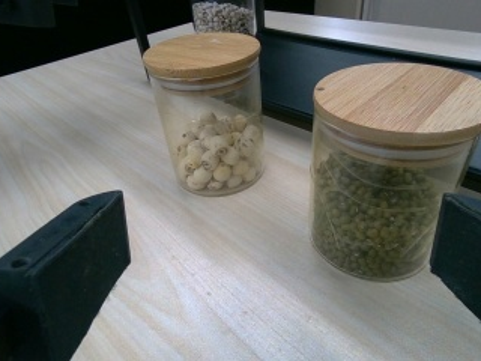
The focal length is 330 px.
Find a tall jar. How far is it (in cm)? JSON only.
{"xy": [220, 15], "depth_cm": 33.4}
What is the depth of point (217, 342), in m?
0.140
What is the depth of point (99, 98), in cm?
36.3
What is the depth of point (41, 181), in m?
0.243
